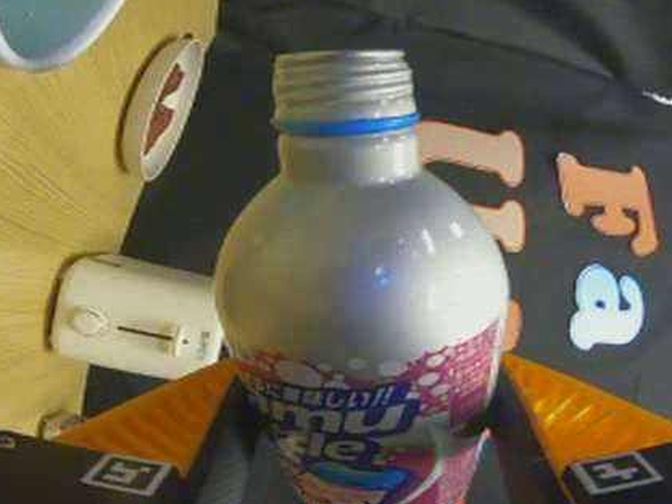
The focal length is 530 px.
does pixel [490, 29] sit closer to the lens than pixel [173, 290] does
no

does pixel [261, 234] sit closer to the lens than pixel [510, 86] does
yes

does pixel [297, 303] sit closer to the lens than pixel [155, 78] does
yes

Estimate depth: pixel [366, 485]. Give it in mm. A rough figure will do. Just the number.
123

